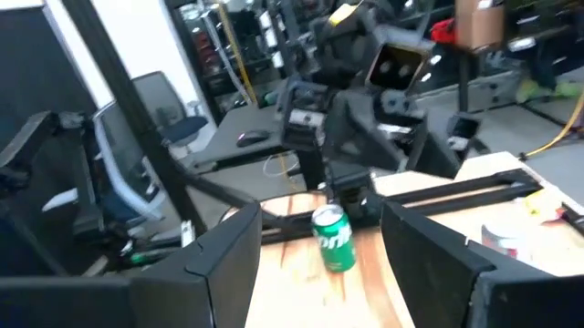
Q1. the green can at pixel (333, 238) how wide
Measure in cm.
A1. 6.3 centimeters.

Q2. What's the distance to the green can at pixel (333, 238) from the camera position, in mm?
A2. 519 millimeters.

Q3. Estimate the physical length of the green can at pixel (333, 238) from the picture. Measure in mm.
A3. 133 millimeters.

